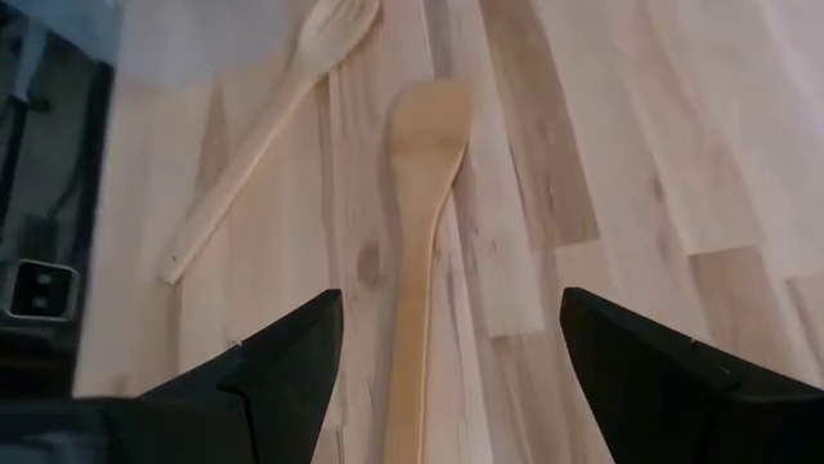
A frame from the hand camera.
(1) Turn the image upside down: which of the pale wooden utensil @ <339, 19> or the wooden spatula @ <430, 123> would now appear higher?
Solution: the wooden spatula
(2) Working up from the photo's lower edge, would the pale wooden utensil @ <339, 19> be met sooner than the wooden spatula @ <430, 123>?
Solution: no
